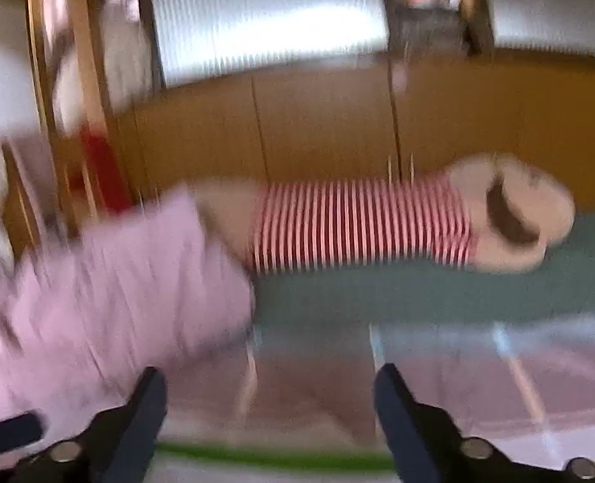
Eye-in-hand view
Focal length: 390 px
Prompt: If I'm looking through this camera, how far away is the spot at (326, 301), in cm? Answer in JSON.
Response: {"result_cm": 74.0}

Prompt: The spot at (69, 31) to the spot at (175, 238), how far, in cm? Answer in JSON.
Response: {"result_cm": 87.9}

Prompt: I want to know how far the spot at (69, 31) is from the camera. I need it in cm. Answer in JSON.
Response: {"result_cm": 96.2}

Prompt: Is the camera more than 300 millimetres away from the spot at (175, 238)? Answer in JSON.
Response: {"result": true}

